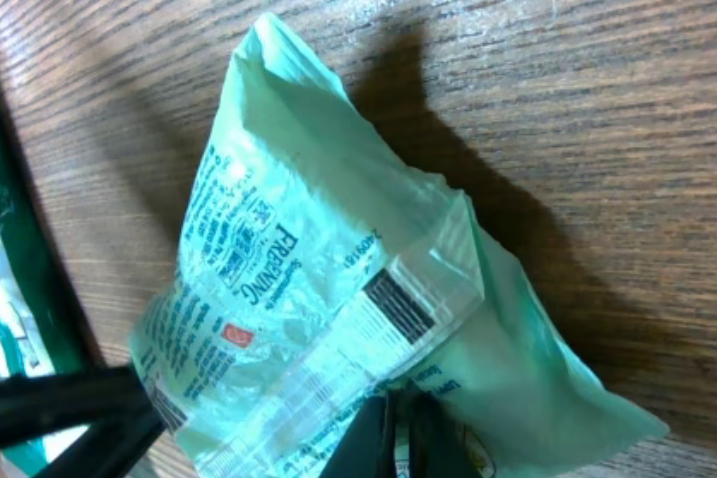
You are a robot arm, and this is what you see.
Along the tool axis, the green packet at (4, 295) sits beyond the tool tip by 10.5 centimetres.
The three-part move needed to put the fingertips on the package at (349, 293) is 0.8 centimetres left, 2.5 centimetres up and 0.1 centimetres forward.
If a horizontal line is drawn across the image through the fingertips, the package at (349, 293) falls above it.
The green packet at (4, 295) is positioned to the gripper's left.
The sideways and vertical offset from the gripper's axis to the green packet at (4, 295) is 15.2 centimetres left and 4.2 centimetres down.
